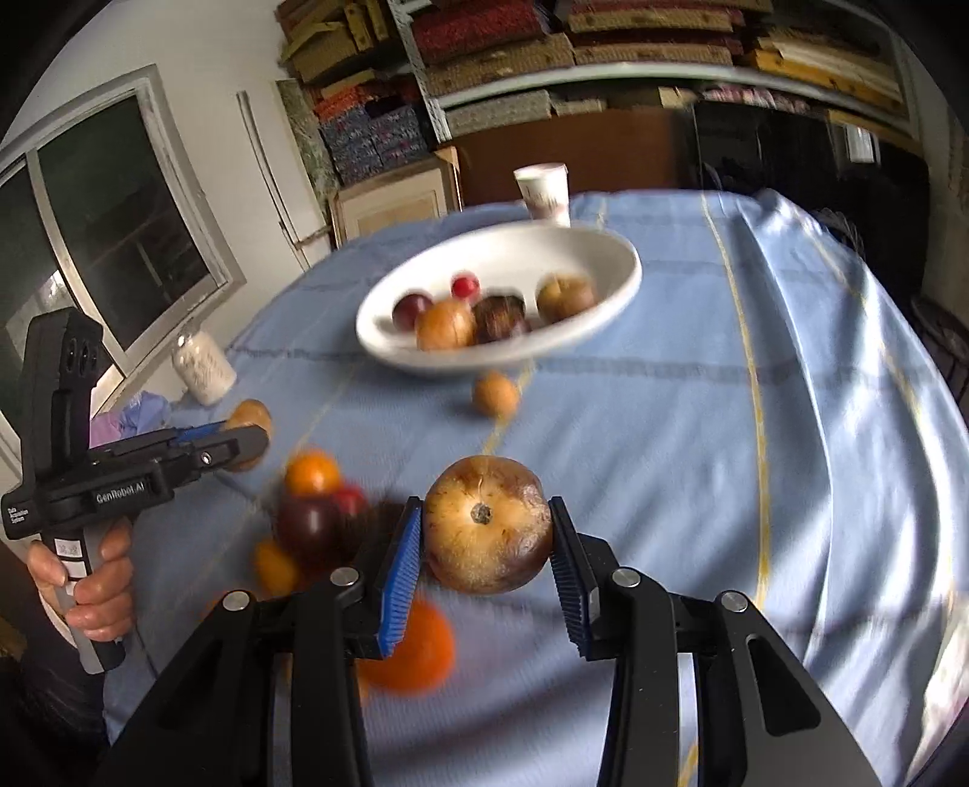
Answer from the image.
Q: If you swept your eyes up from the bottom edge of the picture, which of the paper cup or the mottled brown round fruit at (486, 509) would you come to first?
A: the mottled brown round fruit
Q: If the two objects were actually the same size, which would look bigger in the image, the mottled brown round fruit at (486, 509) or the small brown fruit at (496, 395)?
A: the mottled brown round fruit
